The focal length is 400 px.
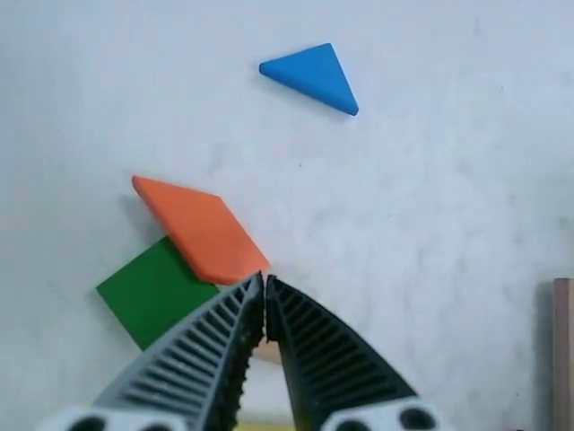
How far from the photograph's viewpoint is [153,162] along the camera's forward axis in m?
0.169

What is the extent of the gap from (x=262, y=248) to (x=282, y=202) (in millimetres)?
21

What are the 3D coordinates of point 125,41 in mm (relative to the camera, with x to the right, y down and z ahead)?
(-70, -75, 176)

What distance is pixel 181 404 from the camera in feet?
0.259

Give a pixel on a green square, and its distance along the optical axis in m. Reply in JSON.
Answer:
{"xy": [151, 292], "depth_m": 0.152}

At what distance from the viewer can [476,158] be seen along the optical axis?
0.595ft

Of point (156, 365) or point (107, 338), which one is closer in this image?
point (156, 365)

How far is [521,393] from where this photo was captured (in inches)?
6.56

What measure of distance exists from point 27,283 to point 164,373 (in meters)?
0.104

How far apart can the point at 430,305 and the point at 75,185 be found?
0.504ft

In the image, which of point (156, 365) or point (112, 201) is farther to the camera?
point (112, 201)

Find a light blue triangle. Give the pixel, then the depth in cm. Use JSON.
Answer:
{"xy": [314, 77], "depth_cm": 17.3}

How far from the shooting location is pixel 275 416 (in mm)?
157

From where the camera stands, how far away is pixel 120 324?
15.8 cm

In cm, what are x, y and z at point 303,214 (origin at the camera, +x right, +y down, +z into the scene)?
(0.7, -0.1, 17.1)

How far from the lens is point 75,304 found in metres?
0.158

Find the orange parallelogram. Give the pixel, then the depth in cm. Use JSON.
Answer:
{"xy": [199, 228], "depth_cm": 15.3}

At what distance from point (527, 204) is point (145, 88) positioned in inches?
6.85

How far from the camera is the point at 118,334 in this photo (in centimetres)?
15.7
